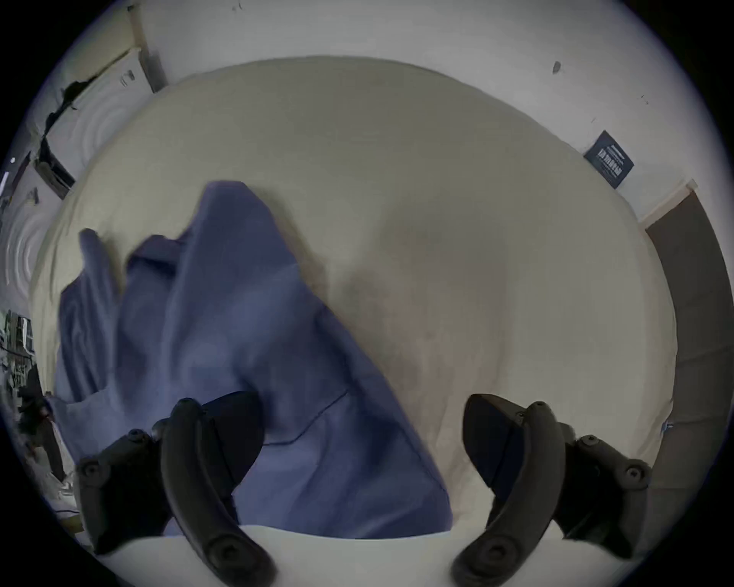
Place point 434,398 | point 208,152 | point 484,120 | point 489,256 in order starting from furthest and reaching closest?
point 484,120 → point 208,152 → point 489,256 → point 434,398

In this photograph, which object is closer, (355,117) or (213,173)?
(213,173)

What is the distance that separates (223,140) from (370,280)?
278 millimetres

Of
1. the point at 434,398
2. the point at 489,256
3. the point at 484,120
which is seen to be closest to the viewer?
the point at 434,398

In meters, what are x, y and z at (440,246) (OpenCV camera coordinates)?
(0.057, -0.037, 0.162)

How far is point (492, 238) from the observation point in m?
0.170

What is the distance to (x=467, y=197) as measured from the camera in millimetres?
183

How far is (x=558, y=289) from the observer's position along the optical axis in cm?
16.0

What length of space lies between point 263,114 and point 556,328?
0.441m

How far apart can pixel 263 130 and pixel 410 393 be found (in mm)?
325

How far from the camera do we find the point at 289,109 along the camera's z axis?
0.738 ft

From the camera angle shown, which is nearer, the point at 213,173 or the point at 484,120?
the point at 213,173

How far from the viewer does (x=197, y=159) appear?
0.609 ft

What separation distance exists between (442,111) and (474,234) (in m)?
0.253

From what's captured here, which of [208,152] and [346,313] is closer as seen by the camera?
[346,313]

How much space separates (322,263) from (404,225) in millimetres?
71

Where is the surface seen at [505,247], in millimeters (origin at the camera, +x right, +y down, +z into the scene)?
(124, -42, 168)

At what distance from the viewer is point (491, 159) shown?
21.3 centimetres

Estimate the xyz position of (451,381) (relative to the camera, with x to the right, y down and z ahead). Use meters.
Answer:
(0.057, 0.059, 0.132)

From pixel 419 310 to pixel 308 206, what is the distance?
4.74 inches

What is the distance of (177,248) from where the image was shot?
0.602 feet

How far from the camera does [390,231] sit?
163mm

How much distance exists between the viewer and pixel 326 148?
0.193m
